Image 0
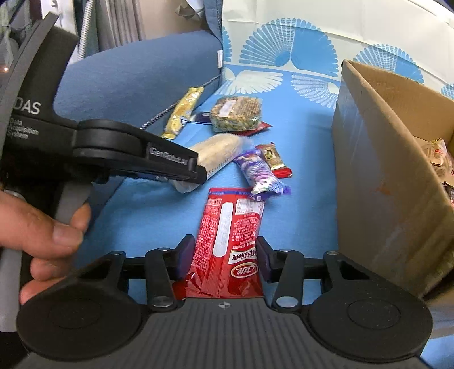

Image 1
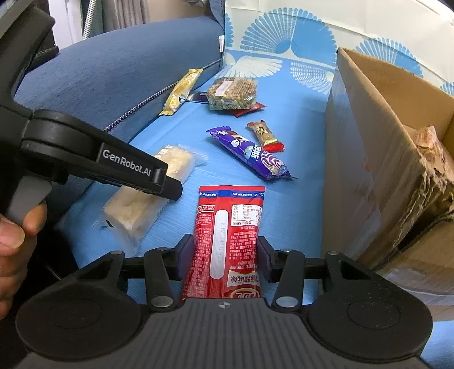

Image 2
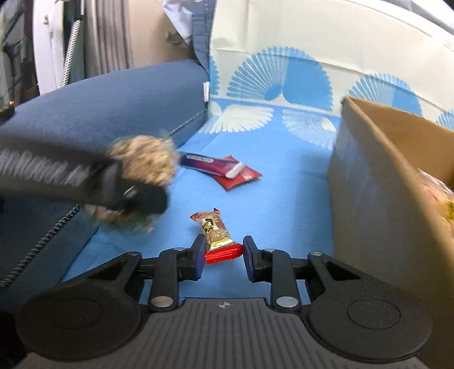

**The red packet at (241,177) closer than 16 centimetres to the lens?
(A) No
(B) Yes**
A

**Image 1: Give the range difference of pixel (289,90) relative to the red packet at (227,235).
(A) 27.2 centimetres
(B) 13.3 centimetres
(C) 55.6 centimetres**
A

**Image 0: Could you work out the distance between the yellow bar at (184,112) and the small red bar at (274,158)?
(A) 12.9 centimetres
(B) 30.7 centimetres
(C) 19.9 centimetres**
C

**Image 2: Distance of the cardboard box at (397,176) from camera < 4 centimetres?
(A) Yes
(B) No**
B

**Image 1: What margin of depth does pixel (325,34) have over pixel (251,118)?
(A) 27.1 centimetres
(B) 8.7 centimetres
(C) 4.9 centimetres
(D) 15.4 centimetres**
B

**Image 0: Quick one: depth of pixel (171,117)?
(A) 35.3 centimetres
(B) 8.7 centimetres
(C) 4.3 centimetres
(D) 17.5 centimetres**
A

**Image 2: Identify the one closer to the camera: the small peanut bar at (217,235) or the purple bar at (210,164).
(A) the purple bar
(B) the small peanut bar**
B

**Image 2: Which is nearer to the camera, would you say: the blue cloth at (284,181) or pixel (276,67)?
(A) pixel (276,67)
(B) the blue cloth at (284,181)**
B

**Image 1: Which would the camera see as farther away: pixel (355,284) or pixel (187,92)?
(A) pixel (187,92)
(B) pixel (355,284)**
A

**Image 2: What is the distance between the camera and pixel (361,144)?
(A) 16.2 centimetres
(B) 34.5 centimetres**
A

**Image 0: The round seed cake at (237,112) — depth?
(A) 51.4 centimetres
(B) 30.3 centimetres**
B

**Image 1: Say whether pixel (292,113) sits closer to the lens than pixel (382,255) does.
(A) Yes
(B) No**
B

